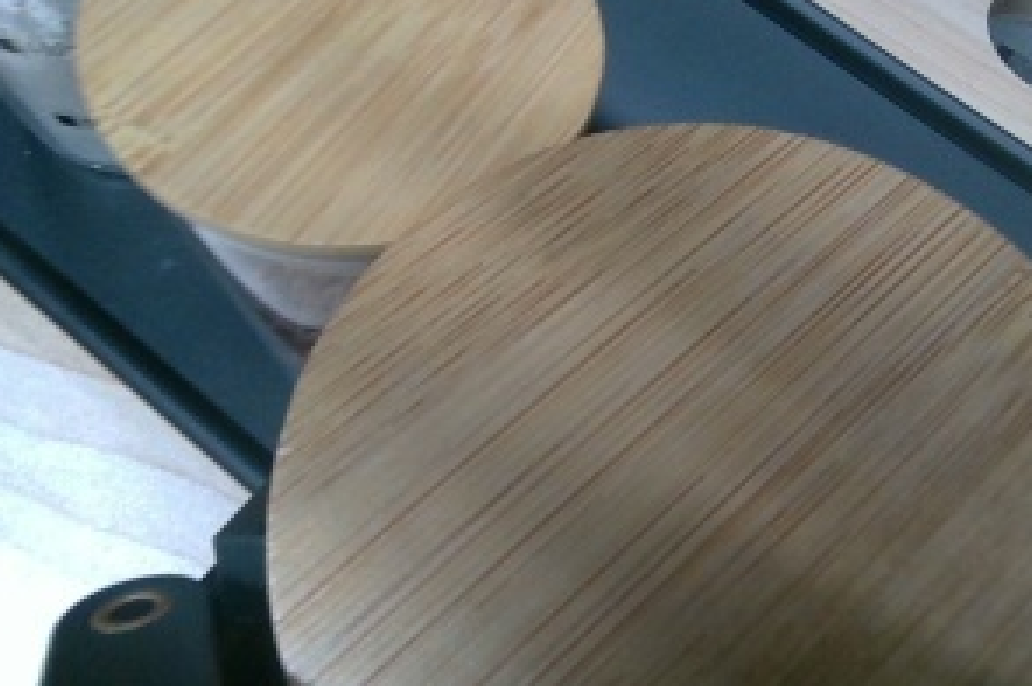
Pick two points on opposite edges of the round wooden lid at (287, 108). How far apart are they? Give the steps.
True size ≈ 6.2 cm
Edges: (92, 108), (589, 108)
Apparent size = 589 - 92 = 497 px
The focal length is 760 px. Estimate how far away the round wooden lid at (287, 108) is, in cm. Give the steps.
Distance = focal length × true size / apparent size = 760 × 6.2 / 497 = 9.5 cm
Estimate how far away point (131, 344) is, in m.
0.167
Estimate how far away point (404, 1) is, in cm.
10.4
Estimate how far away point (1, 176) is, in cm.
18.0
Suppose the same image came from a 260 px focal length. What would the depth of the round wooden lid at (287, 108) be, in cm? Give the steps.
Distance = focal length × true size / apparent size = 260 × 6.2 / 497 = 3.2 cm
